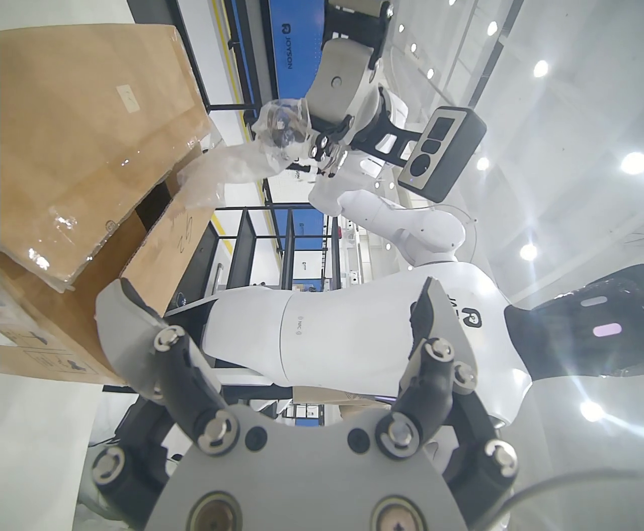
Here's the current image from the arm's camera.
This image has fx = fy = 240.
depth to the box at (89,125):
0.15 metres
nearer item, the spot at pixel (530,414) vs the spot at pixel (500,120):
the spot at pixel (530,414)
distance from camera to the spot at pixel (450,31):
3.91 metres
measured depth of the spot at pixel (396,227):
0.58 metres
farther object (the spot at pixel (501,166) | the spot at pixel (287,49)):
the spot at pixel (501,166)
